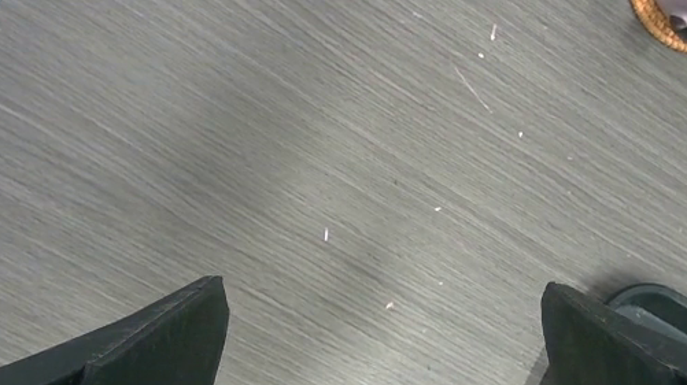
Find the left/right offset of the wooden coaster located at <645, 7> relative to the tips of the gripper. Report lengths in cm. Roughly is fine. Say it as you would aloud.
right: seventeen centimetres
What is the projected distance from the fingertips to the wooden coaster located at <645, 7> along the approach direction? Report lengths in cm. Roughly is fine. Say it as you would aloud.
twenty-six centimetres
